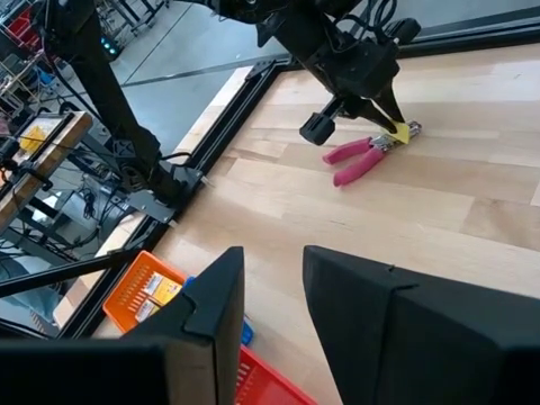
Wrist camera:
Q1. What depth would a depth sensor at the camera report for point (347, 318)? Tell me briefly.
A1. Looks like 7.8 centimetres.

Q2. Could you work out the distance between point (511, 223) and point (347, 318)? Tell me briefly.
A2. About 37.0 centimetres apart.

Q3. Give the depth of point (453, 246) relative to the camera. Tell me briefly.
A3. Point (453, 246) sits about 39.1 centimetres away.

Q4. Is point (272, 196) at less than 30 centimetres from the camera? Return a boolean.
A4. false

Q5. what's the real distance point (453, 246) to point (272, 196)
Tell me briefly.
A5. The distance is about 27.7 centimetres.

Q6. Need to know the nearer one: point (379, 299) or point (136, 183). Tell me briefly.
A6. It looks like point (379, 299) is nearer.

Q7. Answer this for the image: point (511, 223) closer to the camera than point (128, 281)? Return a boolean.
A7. true

